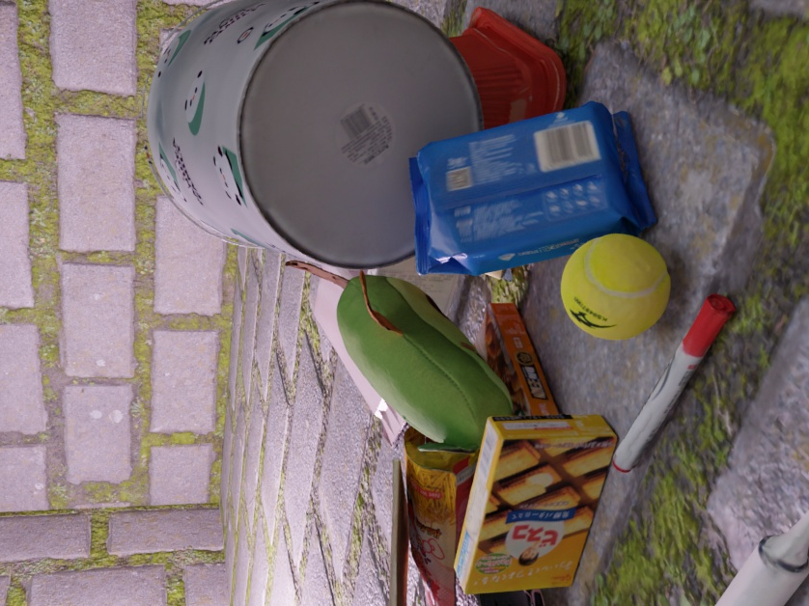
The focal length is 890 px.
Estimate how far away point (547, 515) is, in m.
0.61
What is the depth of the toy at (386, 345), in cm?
73.5
